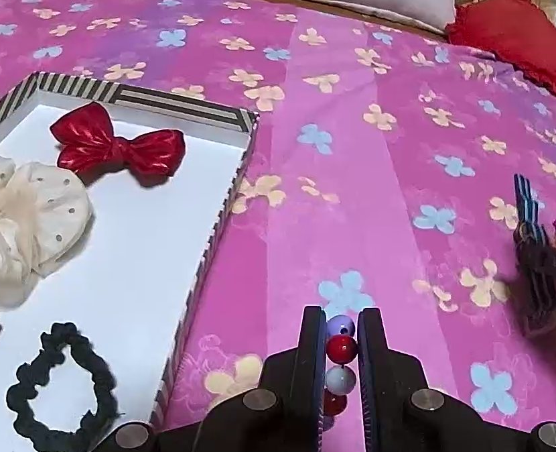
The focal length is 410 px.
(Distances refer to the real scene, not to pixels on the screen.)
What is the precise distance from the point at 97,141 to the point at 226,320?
0.170 metres

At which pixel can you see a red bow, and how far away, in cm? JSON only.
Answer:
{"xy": [118, 151], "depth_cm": 29.0}

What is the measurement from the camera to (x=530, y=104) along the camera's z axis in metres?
0.574

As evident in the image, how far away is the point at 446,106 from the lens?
48.7 cm

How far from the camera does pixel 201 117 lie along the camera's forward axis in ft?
1.080

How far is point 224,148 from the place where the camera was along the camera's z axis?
1.110 ft

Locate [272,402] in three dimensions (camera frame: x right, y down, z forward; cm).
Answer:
(-0.2, 3.6, 7.9)

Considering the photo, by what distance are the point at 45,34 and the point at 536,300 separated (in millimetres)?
643

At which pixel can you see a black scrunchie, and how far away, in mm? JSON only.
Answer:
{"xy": [66, 406], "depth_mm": 181}

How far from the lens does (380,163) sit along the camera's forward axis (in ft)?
1.211

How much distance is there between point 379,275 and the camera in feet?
0.910

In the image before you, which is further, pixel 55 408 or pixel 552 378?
pixel 552 378

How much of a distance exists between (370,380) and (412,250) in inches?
8.93

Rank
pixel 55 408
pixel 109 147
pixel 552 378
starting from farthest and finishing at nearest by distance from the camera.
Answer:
pixel 109 147 > pixel 552 378 > pixel 55 408

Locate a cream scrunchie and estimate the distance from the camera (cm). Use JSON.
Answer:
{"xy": [9, 225], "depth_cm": 21.5}

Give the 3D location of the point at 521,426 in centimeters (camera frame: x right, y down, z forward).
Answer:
(15.1, 13.1, 20.8)

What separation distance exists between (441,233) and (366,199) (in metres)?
0.068

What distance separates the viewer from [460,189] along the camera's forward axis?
0.365 meters

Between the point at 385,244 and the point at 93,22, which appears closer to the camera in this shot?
the point at 385,244

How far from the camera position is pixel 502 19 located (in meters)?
0.744
